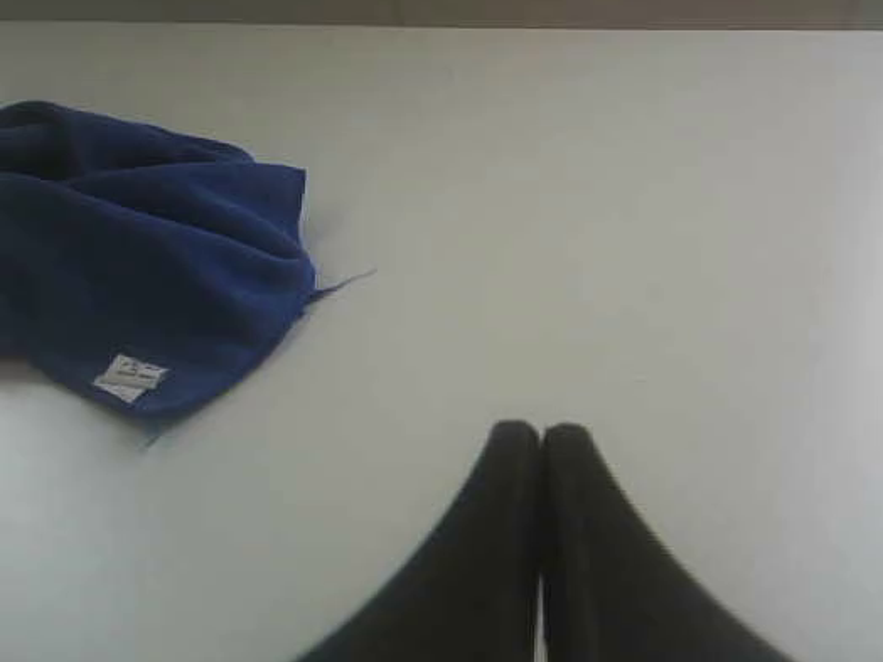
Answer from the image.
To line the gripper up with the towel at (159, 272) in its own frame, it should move 6.5 inches to the left and 2.5 inches down.
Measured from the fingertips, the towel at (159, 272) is 12.1 inches away.
